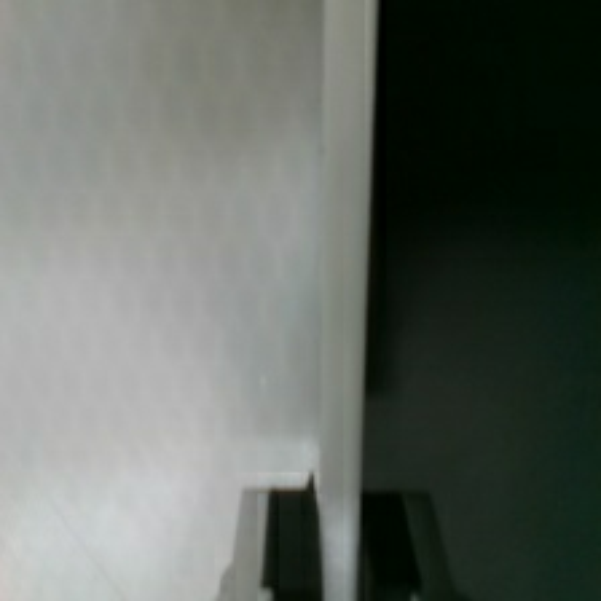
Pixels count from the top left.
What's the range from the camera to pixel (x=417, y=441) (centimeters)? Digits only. 11.5
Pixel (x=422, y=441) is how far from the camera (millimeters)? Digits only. 114
